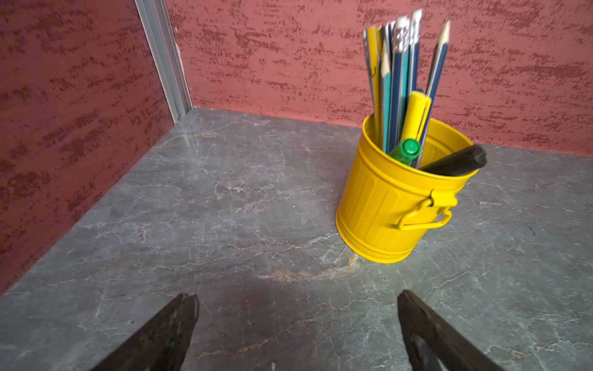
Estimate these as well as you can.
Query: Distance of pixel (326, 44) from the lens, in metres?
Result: Estimated at 0.358 m.
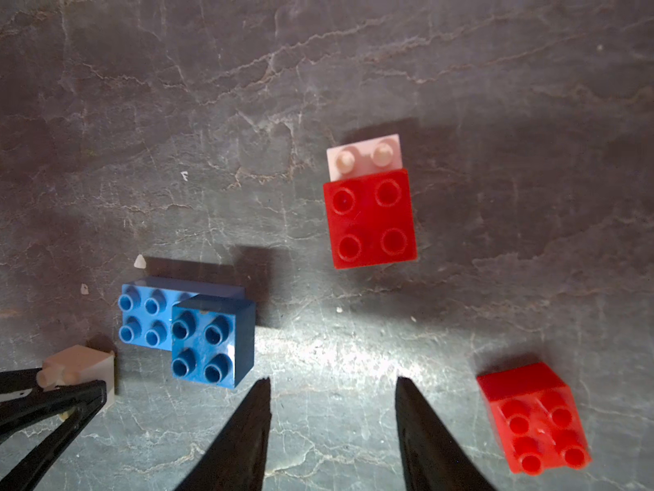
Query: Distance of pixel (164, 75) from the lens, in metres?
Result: Estimated at 0.156 m.
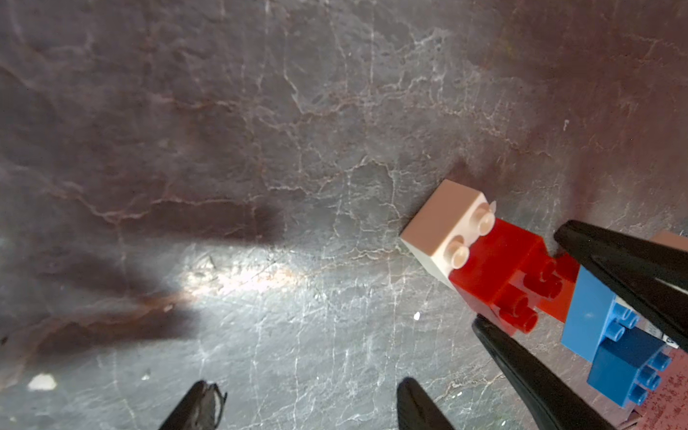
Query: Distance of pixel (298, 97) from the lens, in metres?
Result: Estimated at 0.100 m.
